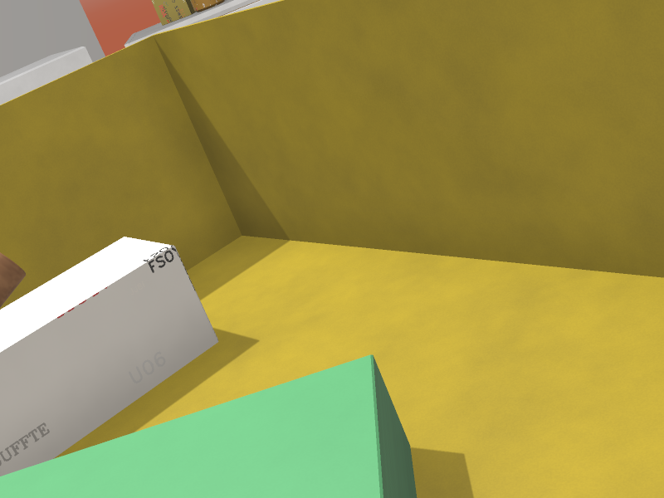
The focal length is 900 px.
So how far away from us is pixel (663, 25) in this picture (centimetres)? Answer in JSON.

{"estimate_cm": 35.4}

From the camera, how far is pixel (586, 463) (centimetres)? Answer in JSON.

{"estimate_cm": 32.4}

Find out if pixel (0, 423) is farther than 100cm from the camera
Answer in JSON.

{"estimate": false}

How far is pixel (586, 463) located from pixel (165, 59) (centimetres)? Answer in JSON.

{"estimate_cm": 45.1}

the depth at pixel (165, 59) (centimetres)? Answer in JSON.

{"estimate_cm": 65.7}

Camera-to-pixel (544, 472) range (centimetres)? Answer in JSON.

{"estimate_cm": 32.8}

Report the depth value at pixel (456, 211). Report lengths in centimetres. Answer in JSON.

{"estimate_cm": 50.4}

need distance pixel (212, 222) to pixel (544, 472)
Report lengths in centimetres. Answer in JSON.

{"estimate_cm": 41.6}

